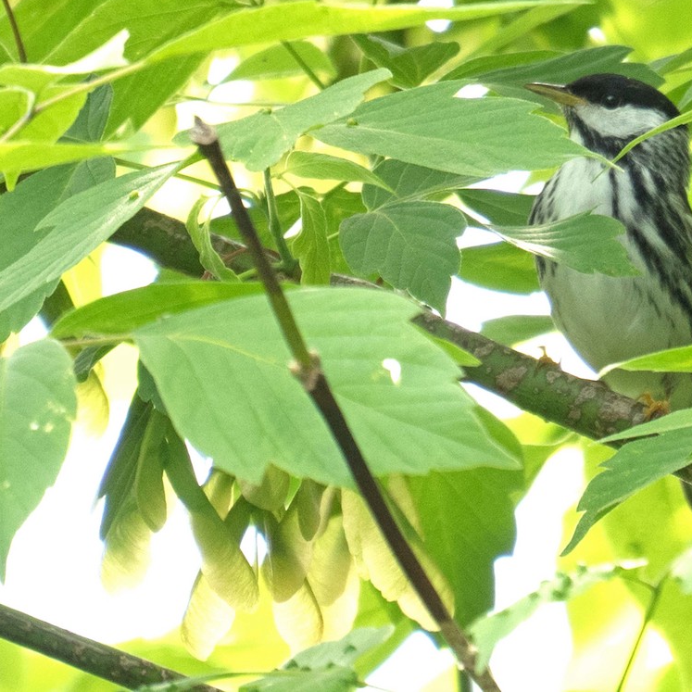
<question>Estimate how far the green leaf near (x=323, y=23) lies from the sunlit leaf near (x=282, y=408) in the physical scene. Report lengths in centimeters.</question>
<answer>Just about 9.0 cm.</answer>
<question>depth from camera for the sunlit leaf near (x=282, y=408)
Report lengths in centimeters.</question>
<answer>Roughly 47.2 cm.</answer>
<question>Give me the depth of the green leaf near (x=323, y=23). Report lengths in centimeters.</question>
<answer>About 46.9 cm.</answer>
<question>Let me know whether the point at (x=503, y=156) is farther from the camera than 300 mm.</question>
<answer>Yes.</answer>
